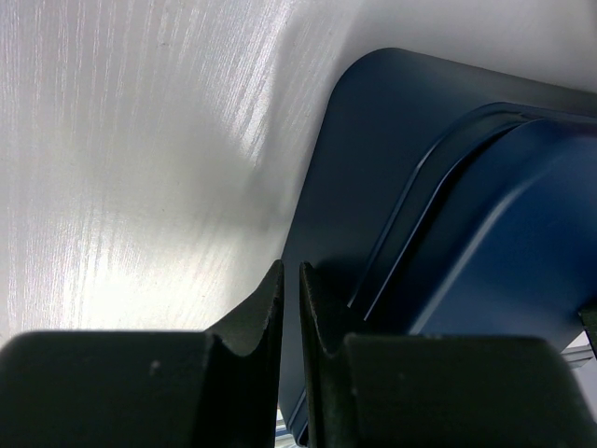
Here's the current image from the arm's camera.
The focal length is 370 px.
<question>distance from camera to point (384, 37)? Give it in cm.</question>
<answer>About 12.6 cm.</answer>
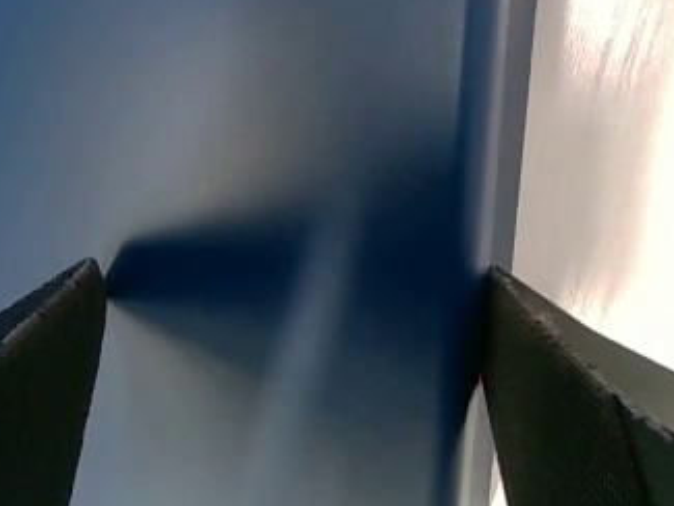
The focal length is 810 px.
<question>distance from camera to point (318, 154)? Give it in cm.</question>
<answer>About 13.4 cm.</answer>
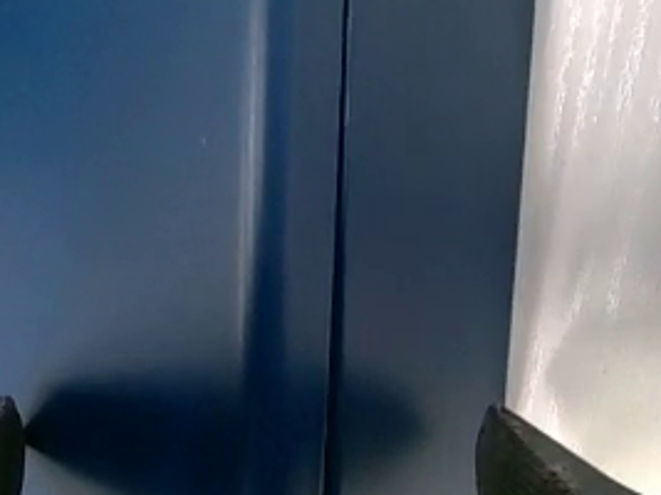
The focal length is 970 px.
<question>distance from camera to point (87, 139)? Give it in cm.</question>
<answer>About 13.1 cm.</answer>
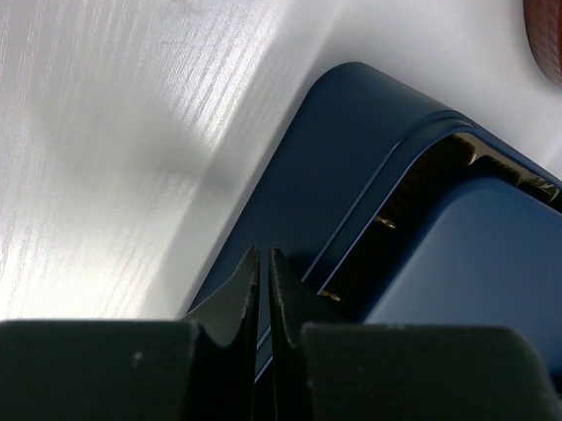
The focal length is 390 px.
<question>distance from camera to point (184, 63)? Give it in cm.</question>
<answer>About 12.9 cm.</answer>
